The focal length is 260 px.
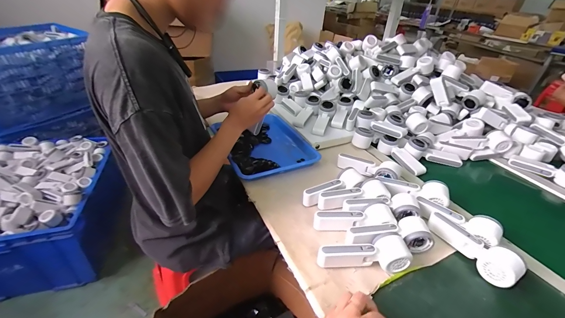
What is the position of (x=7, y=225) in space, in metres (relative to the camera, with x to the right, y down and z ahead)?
(-1.026, 0.250, 0.976)

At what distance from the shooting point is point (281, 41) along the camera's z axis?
124.3 centimetres

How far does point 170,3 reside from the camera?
1.707 ft

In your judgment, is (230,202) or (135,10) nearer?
(135,10)

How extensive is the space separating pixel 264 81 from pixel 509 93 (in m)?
0.918

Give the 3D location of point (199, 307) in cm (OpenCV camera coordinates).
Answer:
(-25.8, 46.3, 81.3)

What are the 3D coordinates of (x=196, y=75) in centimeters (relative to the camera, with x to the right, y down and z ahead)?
(-71.0, -68.9, 216.1)

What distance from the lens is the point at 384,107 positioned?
0.955m

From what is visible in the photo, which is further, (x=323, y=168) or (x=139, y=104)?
(x=323, y=168)

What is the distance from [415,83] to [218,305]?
106.3 cm

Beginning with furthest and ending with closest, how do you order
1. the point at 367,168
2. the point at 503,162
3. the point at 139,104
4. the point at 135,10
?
the point at 503,162 > the point at 367,168 > the point at 135,10 > the point at 139,104

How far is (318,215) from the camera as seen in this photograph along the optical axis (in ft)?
1.800

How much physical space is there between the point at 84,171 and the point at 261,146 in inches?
36.28

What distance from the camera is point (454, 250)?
0.534m

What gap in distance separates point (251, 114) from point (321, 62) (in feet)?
2.217

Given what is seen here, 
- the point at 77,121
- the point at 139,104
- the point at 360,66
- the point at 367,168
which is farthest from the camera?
the point at 77,121

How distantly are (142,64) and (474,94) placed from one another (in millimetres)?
1046

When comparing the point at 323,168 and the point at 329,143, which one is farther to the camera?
the point at 329,143

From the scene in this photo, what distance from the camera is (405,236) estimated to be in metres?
0.513

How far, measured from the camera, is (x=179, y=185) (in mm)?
464

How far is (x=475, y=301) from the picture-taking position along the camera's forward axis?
1.492 feet

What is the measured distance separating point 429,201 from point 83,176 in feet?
4.517

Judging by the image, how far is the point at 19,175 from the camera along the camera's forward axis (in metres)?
1.108
